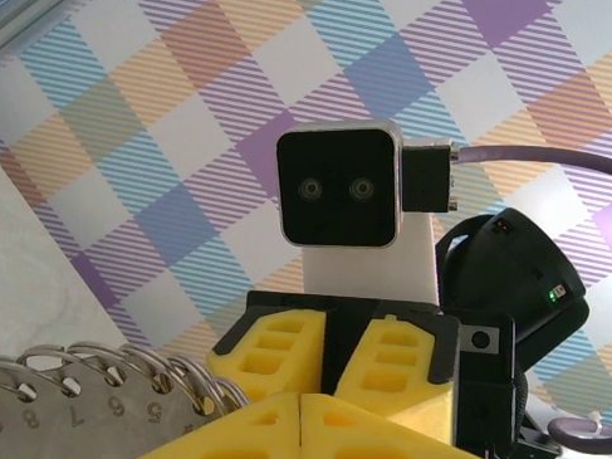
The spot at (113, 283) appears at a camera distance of 701 millimeters.
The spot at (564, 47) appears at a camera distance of 647 millimeters.
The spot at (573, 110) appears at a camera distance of 658 millimeters.
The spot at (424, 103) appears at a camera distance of 662 millimeters.
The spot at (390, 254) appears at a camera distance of 182 millimeters.
